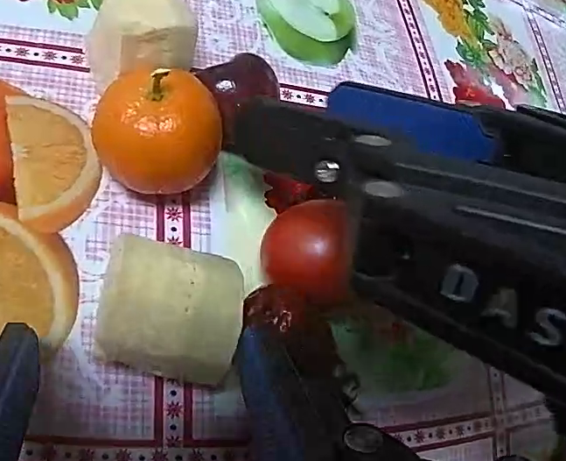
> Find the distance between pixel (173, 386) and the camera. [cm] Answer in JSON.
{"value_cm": 13.8}
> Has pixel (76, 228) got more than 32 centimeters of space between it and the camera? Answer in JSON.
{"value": false}
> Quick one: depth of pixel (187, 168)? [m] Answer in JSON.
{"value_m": 0.142}
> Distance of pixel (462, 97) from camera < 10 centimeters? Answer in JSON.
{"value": false}
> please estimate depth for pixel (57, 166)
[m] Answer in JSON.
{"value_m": 0.145}
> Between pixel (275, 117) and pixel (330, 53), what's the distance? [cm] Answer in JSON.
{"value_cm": 9.5}
